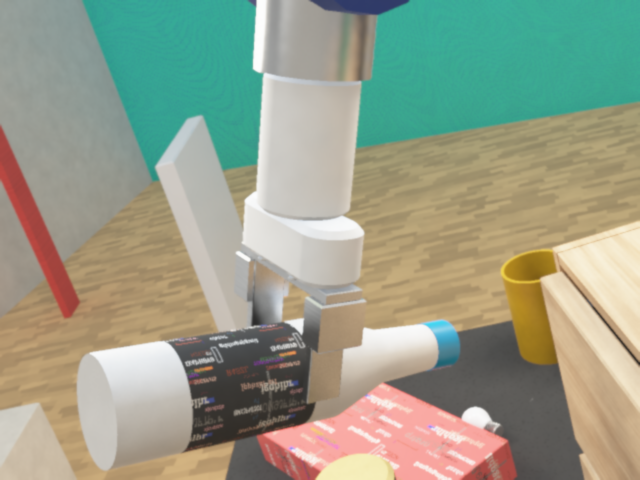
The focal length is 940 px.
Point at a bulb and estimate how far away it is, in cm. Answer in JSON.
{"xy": [482, 421], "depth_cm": 89.9}
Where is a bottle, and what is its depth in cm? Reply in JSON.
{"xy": [232, 386], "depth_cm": 49.0}
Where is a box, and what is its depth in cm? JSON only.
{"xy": [394, 438], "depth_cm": 88.2}
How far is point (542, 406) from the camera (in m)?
0.929
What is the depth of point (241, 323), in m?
2.414
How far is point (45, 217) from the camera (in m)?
4.187
